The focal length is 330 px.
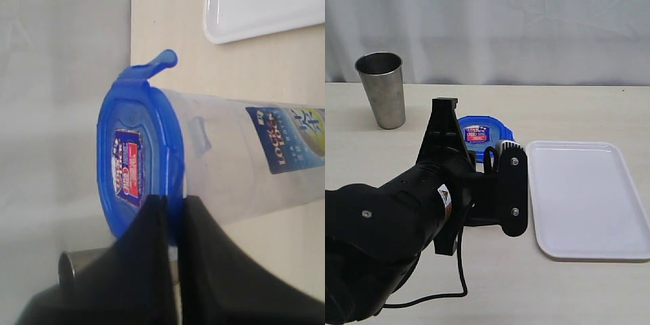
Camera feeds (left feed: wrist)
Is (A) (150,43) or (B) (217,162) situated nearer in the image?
(B) (217,162)

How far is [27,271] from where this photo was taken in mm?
550

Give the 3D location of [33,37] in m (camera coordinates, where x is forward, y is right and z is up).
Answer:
(0.500, -0.191, 0.186)

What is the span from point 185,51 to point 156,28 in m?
0.087

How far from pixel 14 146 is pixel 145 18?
27.9 cm

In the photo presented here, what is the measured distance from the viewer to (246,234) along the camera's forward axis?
0.348 metres

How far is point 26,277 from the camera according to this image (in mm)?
551

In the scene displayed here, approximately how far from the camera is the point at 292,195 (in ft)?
0.587

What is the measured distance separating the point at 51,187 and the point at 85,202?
0.063 metres

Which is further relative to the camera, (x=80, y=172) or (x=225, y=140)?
(x=80, y=172)

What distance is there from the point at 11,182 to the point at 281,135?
452 mm

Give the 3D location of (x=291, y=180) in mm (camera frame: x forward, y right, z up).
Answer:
(174, 68, -9)

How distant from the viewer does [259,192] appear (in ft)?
0.536

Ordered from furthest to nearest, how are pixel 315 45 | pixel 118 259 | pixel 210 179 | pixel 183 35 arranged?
pixel 183 35, pixel 315 45, pixel 210 179, pixel 118 259

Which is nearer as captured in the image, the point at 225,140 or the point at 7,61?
the point at 225,140

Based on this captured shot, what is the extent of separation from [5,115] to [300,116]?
1.446ft

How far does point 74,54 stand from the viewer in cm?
53.1

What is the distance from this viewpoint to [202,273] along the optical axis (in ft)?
0.237

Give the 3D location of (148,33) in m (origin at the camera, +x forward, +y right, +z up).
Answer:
(0.505, -0.021, 0.198)

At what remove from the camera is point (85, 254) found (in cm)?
42.3

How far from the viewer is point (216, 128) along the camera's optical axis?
15.1 cm

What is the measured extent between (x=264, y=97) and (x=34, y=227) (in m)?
0.413

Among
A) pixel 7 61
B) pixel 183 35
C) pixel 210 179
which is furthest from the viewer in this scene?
pixel 7 61
